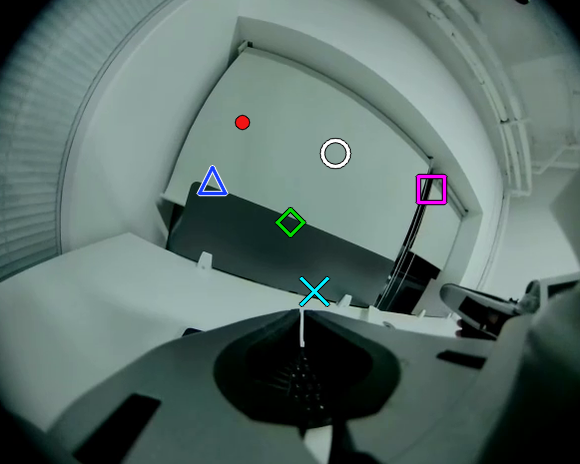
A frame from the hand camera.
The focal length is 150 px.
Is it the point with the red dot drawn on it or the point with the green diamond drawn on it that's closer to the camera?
The point with the green diamond drawn on it sits closer.
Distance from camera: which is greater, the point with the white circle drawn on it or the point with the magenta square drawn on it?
The point with the magenta square drawn on it is more distant.
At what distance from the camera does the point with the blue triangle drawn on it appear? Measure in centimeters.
I'd say 55.7 cm.
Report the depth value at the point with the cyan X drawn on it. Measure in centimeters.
Estimated at 51.3 cm.
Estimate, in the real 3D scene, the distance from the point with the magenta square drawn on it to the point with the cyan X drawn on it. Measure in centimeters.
I'd say 108.1 cm.
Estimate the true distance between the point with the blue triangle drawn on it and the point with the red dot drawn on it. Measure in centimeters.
Close to 26.5 cm.
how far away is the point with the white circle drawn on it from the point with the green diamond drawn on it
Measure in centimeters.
That's roughly 41.2 cm.
